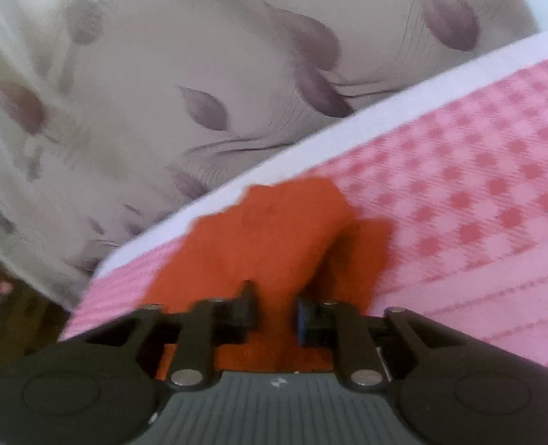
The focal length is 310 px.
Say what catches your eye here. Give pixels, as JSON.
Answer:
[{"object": "orange garment", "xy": [282, 237]}]

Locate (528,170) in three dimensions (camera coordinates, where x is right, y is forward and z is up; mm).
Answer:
(145, 128, 29)

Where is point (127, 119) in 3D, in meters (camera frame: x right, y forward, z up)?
(-0.226, 0.413, 0.157)

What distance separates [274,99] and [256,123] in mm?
45

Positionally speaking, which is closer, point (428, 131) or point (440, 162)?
point (440, 162)

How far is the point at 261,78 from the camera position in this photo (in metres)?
0.330

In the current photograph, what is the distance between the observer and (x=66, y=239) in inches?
27.88

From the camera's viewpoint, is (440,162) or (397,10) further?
(397,10)

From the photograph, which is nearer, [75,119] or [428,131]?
[428,131]

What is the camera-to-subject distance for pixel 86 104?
39.8 cm

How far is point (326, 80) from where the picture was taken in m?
0.302

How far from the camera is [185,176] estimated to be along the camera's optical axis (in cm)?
47.8

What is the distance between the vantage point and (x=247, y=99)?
1.166ft

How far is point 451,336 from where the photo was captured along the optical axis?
6.7 cm

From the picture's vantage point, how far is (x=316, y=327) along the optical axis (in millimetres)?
89

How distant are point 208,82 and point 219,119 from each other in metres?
0.055

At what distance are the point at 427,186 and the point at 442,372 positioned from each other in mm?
154

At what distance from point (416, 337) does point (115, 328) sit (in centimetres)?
8.2
